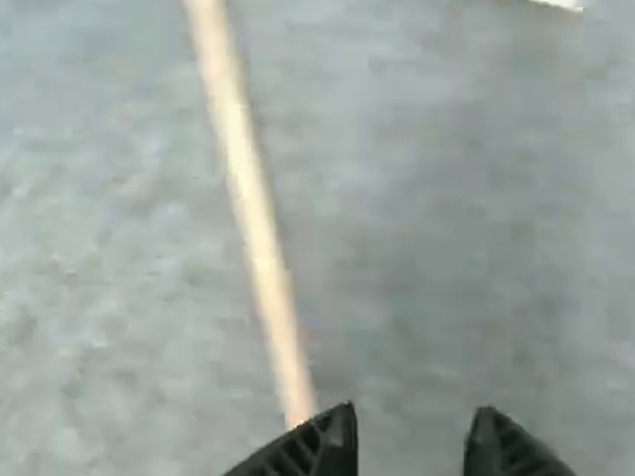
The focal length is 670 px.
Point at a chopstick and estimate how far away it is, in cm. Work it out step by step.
Location: (251, 214)
Endpoints: (229, 195), (267, 186)
Span in the image = sqrt((267 - 229)**2 + (195 - 186)**2) = 39 px
Real span ~ 1.0 cm
Distance from the camera = focal length * real span / span in the image = 670 * 1.0 / 39 = 17.2 cm
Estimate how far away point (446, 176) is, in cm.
16.9
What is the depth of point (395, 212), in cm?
16.8
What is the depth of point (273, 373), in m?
0.16
